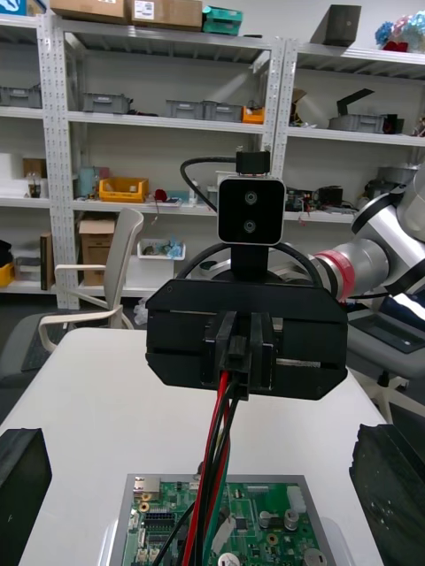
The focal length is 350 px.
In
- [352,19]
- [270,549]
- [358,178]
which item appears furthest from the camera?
[358,178]

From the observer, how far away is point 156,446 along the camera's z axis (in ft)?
1.948

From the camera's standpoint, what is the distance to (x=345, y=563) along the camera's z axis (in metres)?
0.439

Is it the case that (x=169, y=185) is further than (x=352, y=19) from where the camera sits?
Yes

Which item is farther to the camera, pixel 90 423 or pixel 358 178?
pixel 358 178

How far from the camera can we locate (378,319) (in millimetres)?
1745

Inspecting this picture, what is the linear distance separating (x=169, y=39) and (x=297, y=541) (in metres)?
2.435

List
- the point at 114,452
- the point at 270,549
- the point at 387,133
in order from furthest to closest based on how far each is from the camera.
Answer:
the point at 387,133, the point at 114,452, the point at 270,549

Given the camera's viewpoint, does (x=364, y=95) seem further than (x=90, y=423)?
Yes

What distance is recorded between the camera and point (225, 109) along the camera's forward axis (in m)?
2.356

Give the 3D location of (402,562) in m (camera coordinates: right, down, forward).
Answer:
(0.044, 0.065, 0.079)

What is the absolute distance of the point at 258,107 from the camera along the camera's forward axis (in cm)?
240.8

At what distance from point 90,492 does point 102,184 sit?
224.9 centimetres

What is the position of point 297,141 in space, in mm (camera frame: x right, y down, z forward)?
(706, -1130, 2789)

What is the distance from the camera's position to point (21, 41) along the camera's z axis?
7.349 ft

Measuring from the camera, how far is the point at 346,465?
23.03 inches

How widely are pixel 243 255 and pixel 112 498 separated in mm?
448

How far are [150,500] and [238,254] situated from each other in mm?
269

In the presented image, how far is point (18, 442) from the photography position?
9.0 cm

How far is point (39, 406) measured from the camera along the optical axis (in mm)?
660

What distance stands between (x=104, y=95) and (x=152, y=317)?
2386 mm

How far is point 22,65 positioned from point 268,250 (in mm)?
2856

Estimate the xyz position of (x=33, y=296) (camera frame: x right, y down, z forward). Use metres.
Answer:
(-1.369, 0.117, 2.686)
